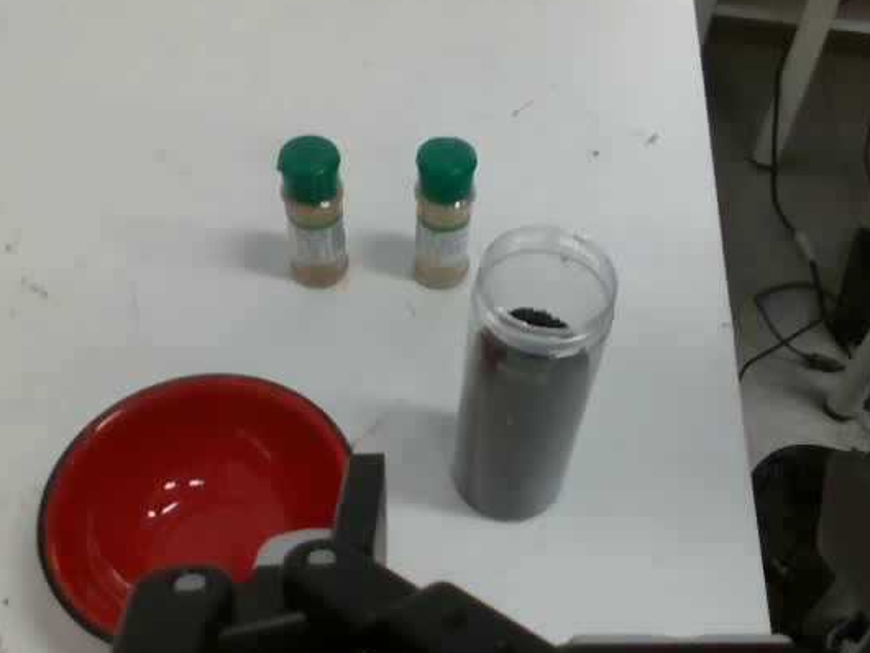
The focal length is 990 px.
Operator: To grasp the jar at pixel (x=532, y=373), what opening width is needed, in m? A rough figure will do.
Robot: 0.06m
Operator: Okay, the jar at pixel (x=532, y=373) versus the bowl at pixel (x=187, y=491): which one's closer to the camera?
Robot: the jar
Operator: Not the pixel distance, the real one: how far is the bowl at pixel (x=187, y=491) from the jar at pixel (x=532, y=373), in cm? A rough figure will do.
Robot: 22cm
